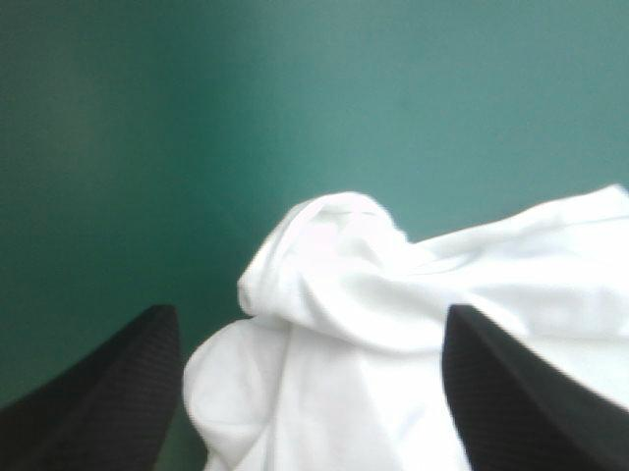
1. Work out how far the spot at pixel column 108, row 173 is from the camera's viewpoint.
10.2 in or so.
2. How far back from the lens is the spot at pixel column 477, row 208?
Depth: 9.8 in.
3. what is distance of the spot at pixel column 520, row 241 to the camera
Looks like 9.4 in.
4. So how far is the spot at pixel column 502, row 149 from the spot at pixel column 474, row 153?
The distance is about 0.6 in.
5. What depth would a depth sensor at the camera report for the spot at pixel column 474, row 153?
Looks like 10.0 in.
